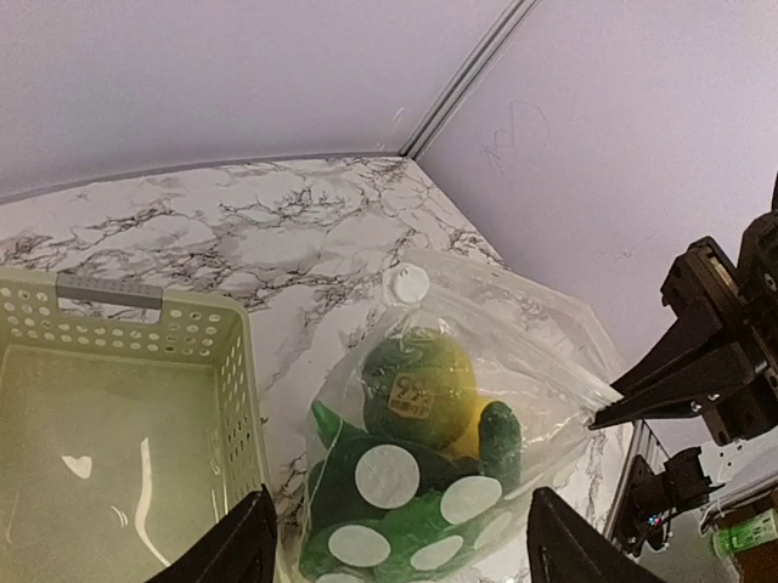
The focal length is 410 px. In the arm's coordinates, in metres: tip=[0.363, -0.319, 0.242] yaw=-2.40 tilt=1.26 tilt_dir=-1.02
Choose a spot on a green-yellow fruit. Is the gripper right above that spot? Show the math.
Green-yellow fruit: at (417, 373)
Where the gripper would land: (237, 571)
Offset right in the picture ~ 0.027 m
Offset up in the picture ~ 0.071 m
Picture right, in the arm's axes = (cos(yaw), sin(yaw)) = (cos(-2.40), sin(-2.40)) = (-0.737, -0.675)
Picture up, in the arm's axes = (-sin(yaw), cos(yaw)) = (0.675, -0.737)
Move = offset right * picture right + offset up * picture up = 0.027 * (-0.737, -0.675) + 0.071 * (0.675, -0.737) = (0.028, -0.071) m
Target = tip + move = (0.363, -0.319) + (0.028, -0.071) = (0.391, -0.390) m
Length of the move = sqrt(0.028**2 + (-0.071)**2) = 0.076 m
Lined up (within 0.02 m)? 0.076 >= 0.02, so no
